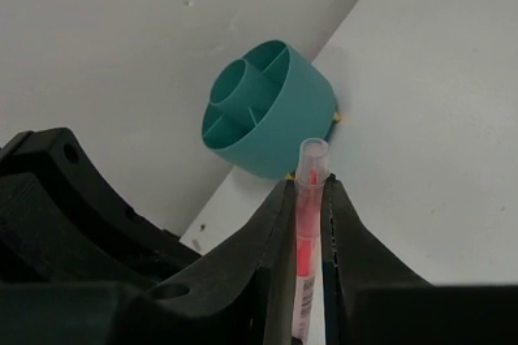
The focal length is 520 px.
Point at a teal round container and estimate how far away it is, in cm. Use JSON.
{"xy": [271, 102], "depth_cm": 56.5}
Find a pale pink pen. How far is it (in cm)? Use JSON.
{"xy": [311, 171], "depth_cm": 13.9}
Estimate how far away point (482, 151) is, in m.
0.438
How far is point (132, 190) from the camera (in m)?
0.691
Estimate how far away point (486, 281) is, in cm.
37.6
